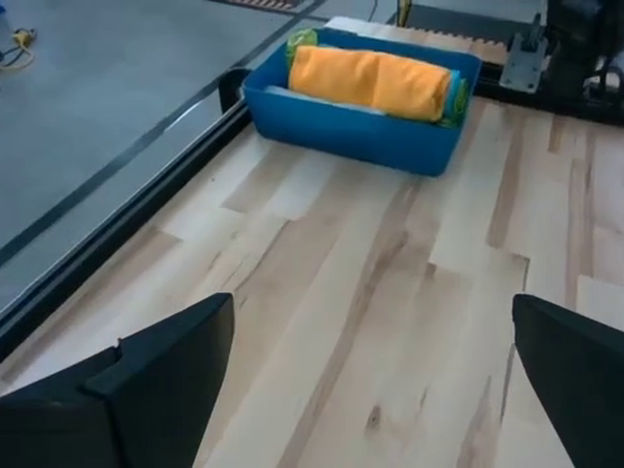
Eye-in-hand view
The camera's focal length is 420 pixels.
Query: Nearer to camera: the point at column 148, row 72, or the basket near column 352, row 130?
1) the basket near column 352, row 130
2) the point at column 148, row 72
Result: 1
Query: Nearer to camera: the orange roll near column 371, row 78, or the point at column 403, row 381?
1) the orange roll near column 371, row 78
2) the point at column 403, row 381
Result: 2
Query: Nearer to camera: the point at column 274, row 117, or the point at column 98, row 103?
1) the point at column 274, row 117
2) the point at column 98, row 103
Result: 1
Query: Nearer to camera: the point at column 476, row 407, or the point at column 424, row 258?
1) the point at column 424, row 258
2) the point at column 476, row 407
Result: 2
